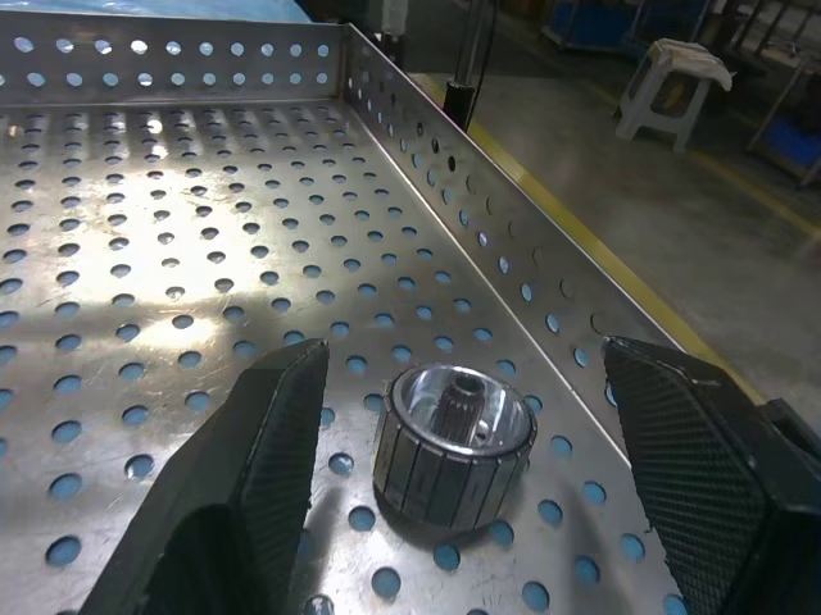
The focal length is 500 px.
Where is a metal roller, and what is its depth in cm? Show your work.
Location: (457, 429)
Endpoints: (432, 523), (472, 370)
Size in pixels = sqrt((472 - 432)^2 + (523 - 370)^2) = 158 px
Actual size: about 3.7 cm
Depth = focal length * actual size / size in pixels = 500 * 3.7 / 158 = 11.7 cm
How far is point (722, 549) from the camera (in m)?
0.065
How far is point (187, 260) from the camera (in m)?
0.174
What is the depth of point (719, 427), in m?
0.068
